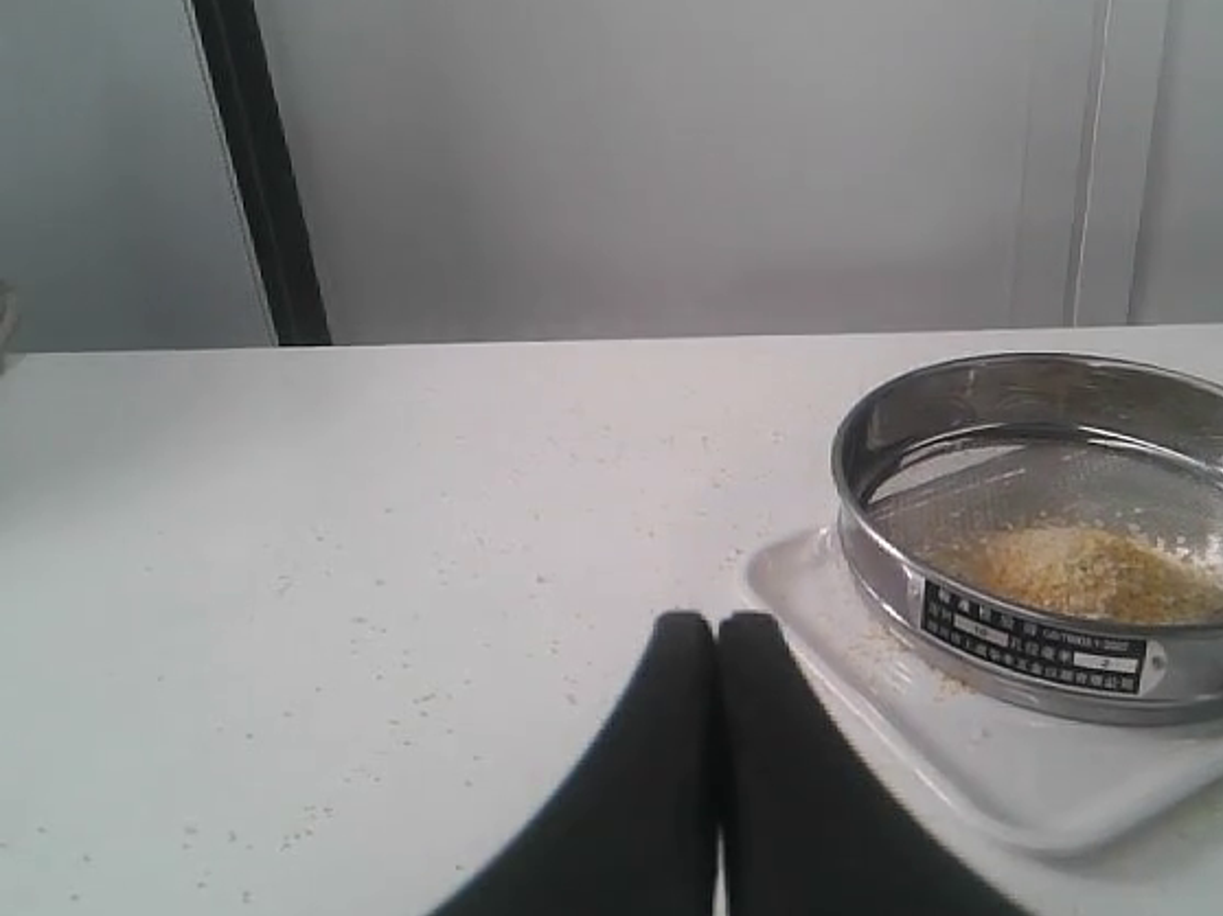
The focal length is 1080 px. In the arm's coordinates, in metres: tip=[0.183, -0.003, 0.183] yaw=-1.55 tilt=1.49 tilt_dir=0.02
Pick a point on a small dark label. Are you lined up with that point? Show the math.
Small dark label: at (1044, 654)
Going straight down, the gripper lands: below the picture
Error right in the picture: about 0.116 m
Error up in the picture: about 0.202 m
Picture right, in the arm's axes = (cos(yaw), sin(yaw)) = (cos(-1.55), sin(-1.55)) = (0.021, -1.000)
Picture up, in the arm's axes = (-sin(yaw), cos(yaw)) = (1.000, 0.021)
Move = error right * picture right + error up * picture up = 0.116 * (0.021, -1.000) + 0.202 * (1.000, 0.021) = (0.204, -0.112) m
Target = tip + move = (0.183, -0.003) + (0.204, -0.112) = (0.387, -0.115) m
Distance to move = sqrt(0.204^2 + (-0.112)^2) = 0.233 m
Lined up (within 0.02 m)? 0.233 >= 0.02, so no
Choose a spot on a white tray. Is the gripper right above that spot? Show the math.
White tray: at (1048, 785)
Going straight down, the gripper lands: below the picture
Error right in the picture: about 0.114 m
Error up in the picture: about 0.174 m
Picture right, in the arm's axes = (cos(yaw), sin(yaw)) = (cos(-1.55), sin(-1.55)) = (0.021, -1.000)
Picture up, in the arm's axes = (-sin(yaw), cos(yaw)) = (1.000, 0.021)
Move = error right * picture right + error up * picture up = 0.114 * (0.021, -1.000) + 0.174 * (1.000, 0.021) = (0.176, -0.110) m
Target = tip + move = (0.183, -0.003) + (0.176, -0.110) = (0.359, -0.113) m
Distance to move = sqrt(0.176^2 + (-0.110)^2) = 0.208 m
Lined up (within 0.02 m)? 0.208 >= 0.02, so no
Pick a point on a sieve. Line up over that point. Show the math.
Sieve: at (976, 450)
Going straight down, the gripper lands: below the picture
Error right in the picture: about 0.133 m
Error up in the picture: about 0.363 m
Picture right, in the arm's axes = (cos(yaw), sin(yaw)) = (cos(-1.55), sin(-1.55)) = (0.021, -1.000)
Picture up, in the arm's axes = (-sin(yaw), cos(yaw)) = (1.000, 0.021)
Move = error right * picture right + error up * picture up = 0.133 * (0.021, -1.000) + 0.363 * (1.000, 0.021) = (0.366, -0.125) m
Target = tip + move = (0.183, -0.003) + (0.366, -0.125) = (0.549, -0.128) m
Distance to move = sqrt(0.366^2 + (-0.125)^2) = 0.387 m
Lined up before moving (within 0.02 m)? 0.387 >= 0.02, so no
